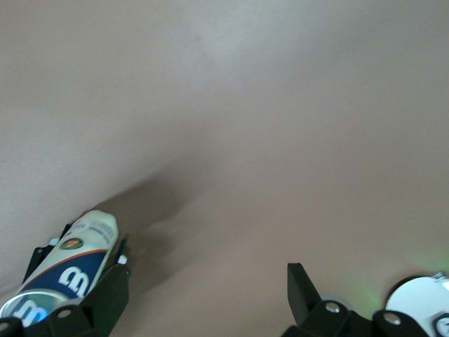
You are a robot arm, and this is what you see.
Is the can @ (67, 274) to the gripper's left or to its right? Left
